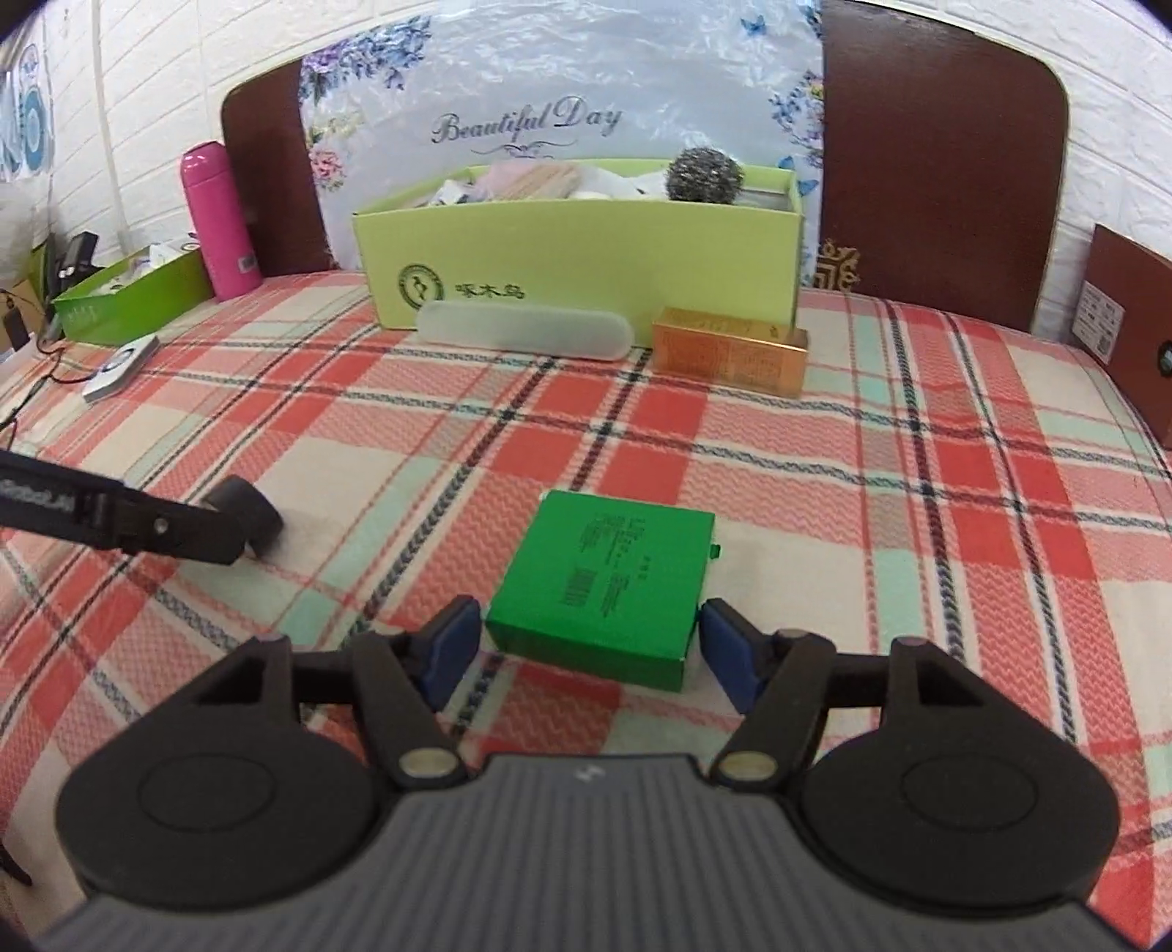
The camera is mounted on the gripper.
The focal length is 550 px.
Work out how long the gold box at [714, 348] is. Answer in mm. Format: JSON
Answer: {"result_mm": 81}
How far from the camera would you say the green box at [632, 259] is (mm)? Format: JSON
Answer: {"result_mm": 276}
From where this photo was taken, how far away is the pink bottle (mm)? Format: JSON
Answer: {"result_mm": 421}
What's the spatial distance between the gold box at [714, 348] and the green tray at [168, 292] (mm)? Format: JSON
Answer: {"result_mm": 613}
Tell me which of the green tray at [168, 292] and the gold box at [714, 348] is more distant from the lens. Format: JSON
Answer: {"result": "green tray"}
